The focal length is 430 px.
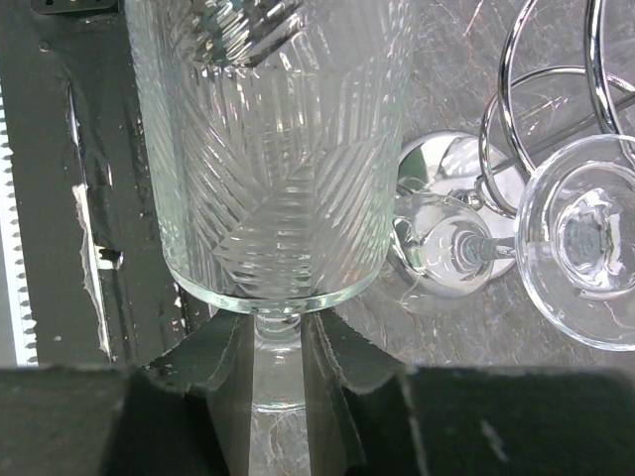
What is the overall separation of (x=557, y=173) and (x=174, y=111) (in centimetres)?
12.2

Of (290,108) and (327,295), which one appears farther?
(327,295)

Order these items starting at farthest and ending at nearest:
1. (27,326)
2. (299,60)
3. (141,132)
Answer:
(141,132), (27,326), (299,60)

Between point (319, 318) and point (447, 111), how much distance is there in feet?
1.21

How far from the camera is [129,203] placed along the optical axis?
0.34 meters

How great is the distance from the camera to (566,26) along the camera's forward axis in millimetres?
470

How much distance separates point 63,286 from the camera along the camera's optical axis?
0.32 metres

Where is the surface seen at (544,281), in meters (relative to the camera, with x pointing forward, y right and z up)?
(0.145, 0.073, -0.014)

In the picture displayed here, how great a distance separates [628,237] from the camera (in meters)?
0.15

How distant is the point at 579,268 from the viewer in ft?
0.50

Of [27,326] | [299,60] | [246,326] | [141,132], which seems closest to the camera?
[299,60]

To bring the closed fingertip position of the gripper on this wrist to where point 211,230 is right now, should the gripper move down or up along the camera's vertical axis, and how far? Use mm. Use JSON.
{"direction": "up", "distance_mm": 19}

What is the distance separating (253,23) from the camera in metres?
0.07

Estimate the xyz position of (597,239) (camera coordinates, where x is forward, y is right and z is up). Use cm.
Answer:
(15.3, 9.5, -0.1)

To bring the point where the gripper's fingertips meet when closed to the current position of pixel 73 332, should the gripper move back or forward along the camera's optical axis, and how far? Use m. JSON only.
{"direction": "forward", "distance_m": 0.166}

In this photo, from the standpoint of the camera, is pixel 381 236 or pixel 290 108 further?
pixel 381 236

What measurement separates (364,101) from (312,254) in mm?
35

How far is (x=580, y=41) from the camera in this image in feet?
1.54

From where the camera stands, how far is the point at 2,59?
1.101 feet

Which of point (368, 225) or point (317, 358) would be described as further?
point (368, 225)

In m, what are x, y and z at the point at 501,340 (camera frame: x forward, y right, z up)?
(0.394, 0.163, -0.091)

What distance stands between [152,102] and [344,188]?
0.05 m

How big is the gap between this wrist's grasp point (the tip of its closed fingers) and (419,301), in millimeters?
258

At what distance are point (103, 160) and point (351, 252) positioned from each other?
31.0cm

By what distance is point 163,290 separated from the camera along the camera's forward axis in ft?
1.10

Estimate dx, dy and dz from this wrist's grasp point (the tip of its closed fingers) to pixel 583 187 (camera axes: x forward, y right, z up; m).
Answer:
(0.001, 0.102, 0.034)

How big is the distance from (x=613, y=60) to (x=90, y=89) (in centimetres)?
52.3
